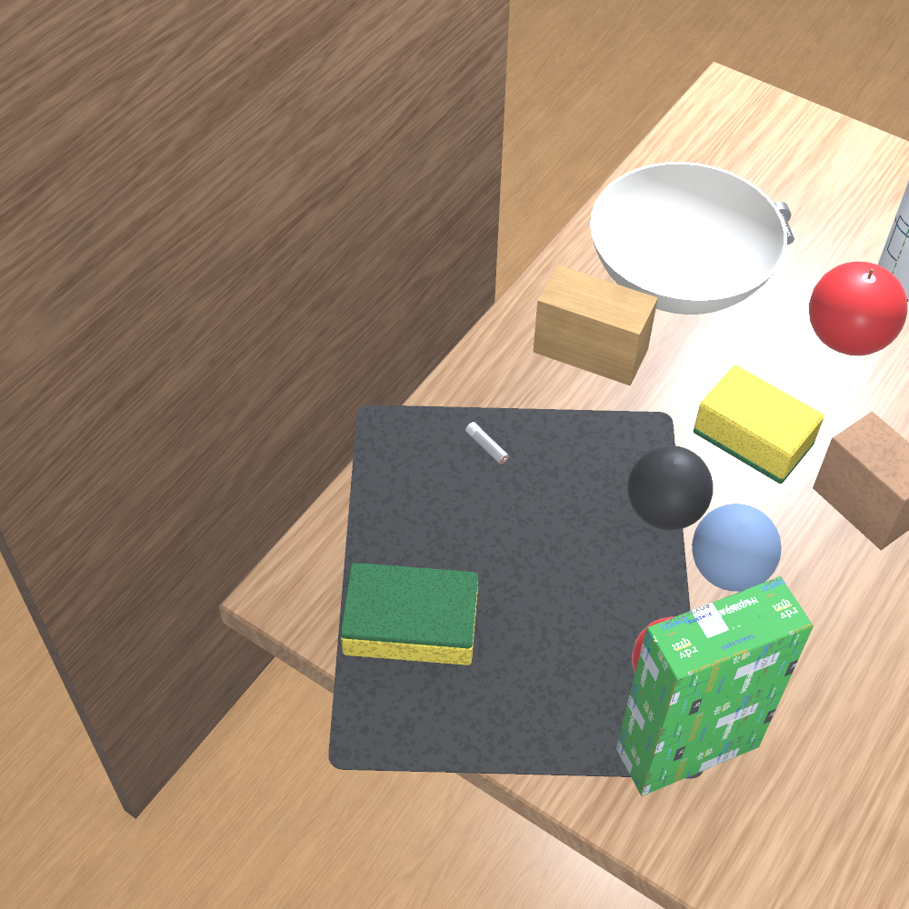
- Along the viewing direction, how far away is point <93, 398>? Reply in plain English.
- I'd estimate 123.6 cm.
- distance from camera to the block at <594, 324>? Reply in plain English.
- 113.6 cm, roughly.
- Estimate how far the ball at <670, 487> lies from the block at <594, 324> in the physical scene. Reply in plain English.
- Straight line: 17.3 cm.
